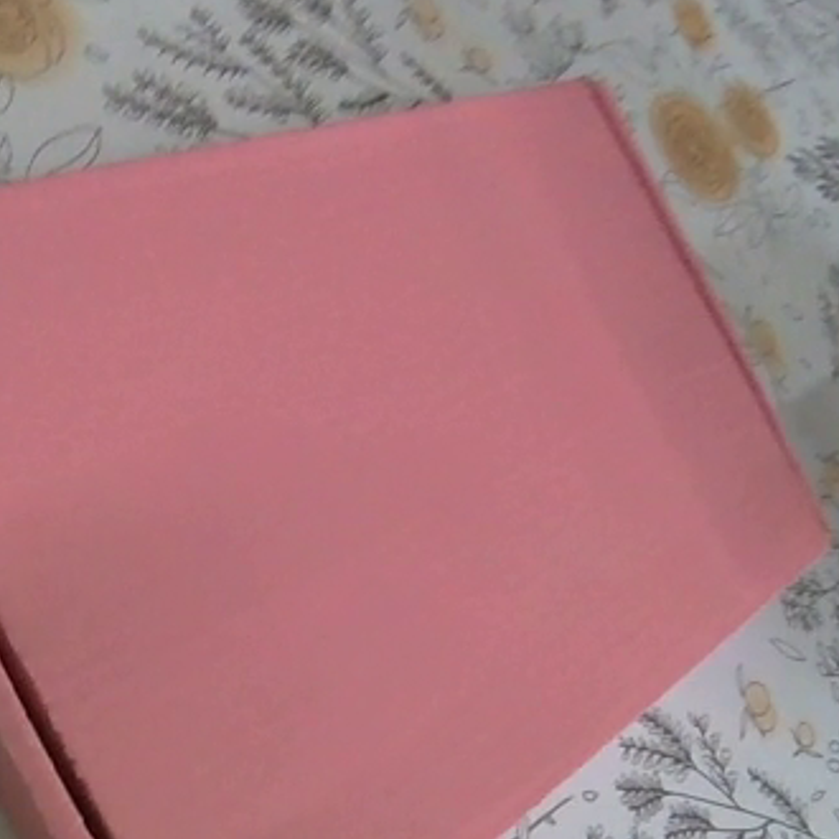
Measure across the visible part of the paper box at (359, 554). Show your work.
Real size ≈ 12.8 cm
Endpoints: (156, 159), (502, 833)
Size in pixels = √((502 - 156)² + (833 - 159)²) = 758 px
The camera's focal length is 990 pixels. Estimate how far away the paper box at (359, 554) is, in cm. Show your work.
Depth = focal length × real size / size in pixels = 990 × 12.8 / 758 = 16.7 cm
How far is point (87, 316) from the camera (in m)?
0.155
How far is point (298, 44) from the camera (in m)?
0.234
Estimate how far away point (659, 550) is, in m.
0.206
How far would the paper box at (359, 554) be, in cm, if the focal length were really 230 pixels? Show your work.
Depth = focal length × real size / size in pixels = 230 × 12.8 / 758 = 3.9 cm
